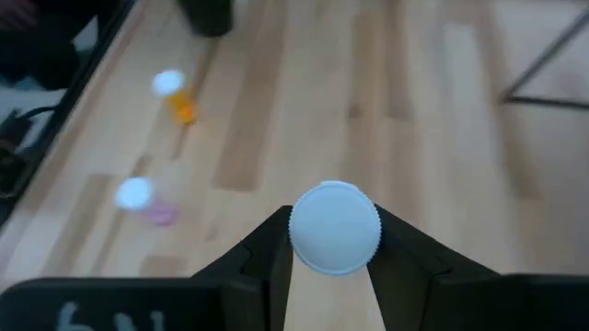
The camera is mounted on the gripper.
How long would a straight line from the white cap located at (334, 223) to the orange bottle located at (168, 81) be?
around 0.270 meters
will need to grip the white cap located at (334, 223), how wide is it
around 0.025 meters
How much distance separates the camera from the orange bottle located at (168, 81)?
around 0.293 meters
